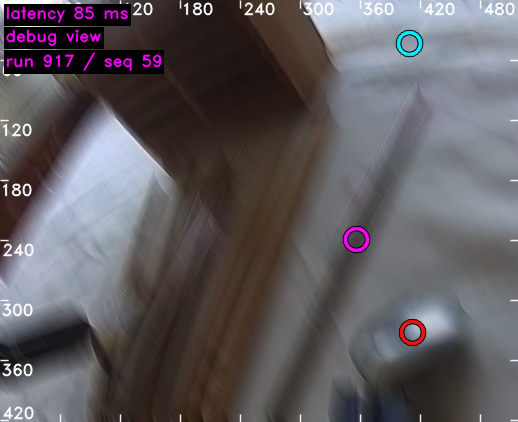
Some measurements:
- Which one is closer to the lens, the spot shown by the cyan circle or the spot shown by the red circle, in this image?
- the spot shown by the red circle
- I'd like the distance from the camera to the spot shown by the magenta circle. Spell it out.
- seventeen centimetres
